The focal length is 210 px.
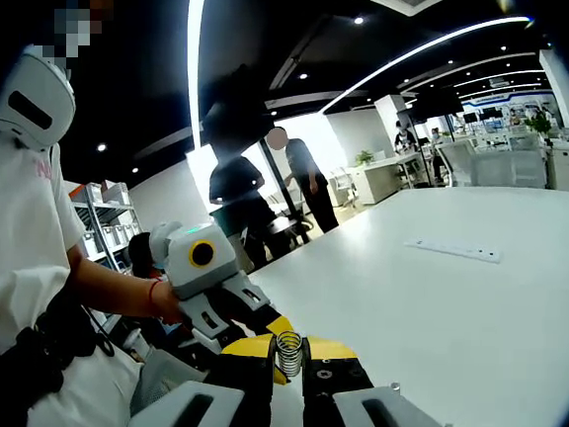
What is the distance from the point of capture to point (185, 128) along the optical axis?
322.9cm

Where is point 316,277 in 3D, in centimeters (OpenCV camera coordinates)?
(9.4, 18.4, 58.4)

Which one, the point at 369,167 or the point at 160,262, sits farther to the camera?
the point at 369,167

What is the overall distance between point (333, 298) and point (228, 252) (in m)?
0.337

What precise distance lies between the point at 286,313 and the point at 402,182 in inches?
171.00

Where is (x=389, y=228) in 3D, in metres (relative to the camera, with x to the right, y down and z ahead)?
(0.384, 0.048, 0.697)

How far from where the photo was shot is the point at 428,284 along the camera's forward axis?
34.4 centimetres

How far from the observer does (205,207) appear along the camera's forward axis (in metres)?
4.051

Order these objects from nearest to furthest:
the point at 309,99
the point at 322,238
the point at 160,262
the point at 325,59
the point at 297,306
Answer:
the point at 160,262 → the point at 297,306 → the point at 322,238 → the point at 325,59 → the point at 309,99

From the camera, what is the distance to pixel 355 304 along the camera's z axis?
39.7 centimetres

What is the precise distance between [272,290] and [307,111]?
17.205 feet

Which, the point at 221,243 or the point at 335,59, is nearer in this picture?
the point at 221,243

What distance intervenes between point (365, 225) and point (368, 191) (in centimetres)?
320.2

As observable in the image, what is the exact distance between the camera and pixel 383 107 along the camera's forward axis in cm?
489.8

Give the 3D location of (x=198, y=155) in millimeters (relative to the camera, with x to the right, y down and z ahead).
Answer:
(-1786, -1243, 4007)

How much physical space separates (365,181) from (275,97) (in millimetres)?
2487

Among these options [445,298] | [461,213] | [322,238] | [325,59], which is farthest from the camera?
[325,59]

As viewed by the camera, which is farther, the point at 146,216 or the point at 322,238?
the point at 146,216

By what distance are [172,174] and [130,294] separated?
4.304 m

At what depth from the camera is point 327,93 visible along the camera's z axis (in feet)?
13.981

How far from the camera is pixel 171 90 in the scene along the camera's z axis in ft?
7.907

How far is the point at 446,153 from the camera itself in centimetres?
141.9

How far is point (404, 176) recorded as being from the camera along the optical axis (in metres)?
3.788
